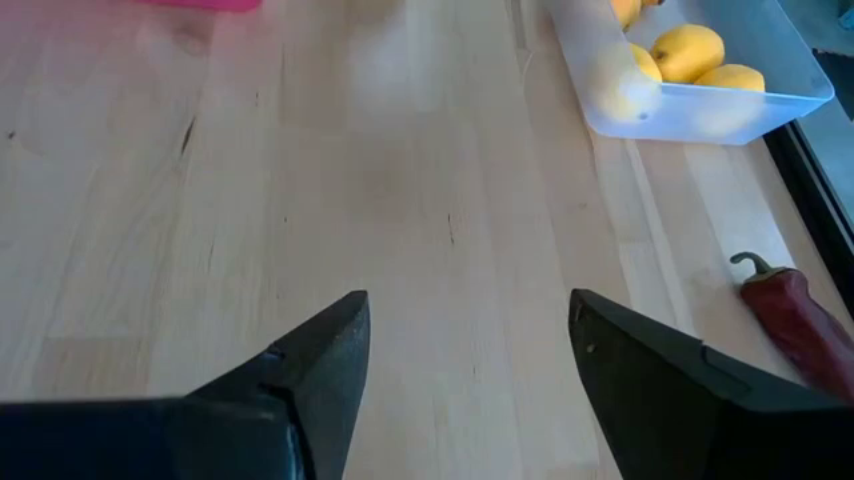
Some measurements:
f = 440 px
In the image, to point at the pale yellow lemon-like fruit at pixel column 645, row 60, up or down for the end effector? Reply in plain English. For the fingers to point right at the pale yellow lemon-like fruit at pixel column 645, row 60, the wrist-cam view says move up.
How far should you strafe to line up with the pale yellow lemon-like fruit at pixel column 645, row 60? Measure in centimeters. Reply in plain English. The side offset from the fingertips to the pale yellow lemon-like fruit at pixel column 645, row 60 works out to 15.4 centimeters to the right.
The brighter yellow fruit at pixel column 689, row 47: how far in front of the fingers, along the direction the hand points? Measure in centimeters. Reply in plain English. The fingertips would come level with the brighter yellow fruit at pixel column 689, row 47 after a forward move of 29.2 centimeters.
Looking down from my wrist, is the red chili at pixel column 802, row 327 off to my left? no
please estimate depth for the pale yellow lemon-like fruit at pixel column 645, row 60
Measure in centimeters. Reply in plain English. The estimated depth of the pale yellow lemon-like fruit at pixel column 645, row 60 from the camera is 32.5 centimeters.
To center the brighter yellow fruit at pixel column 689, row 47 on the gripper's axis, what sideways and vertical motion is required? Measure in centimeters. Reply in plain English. To line the gripper up with the brighter yellow fruit at pixel column 689, row 47 in its own frame, it should move 20.6 centimeters to the right and 7.8 centimeters up.
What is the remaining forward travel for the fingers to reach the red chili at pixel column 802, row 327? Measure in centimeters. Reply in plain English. The along-axis distance from the fingertips to the red chili at pixel column 802, row 327 works out to 14.7 centimeters.
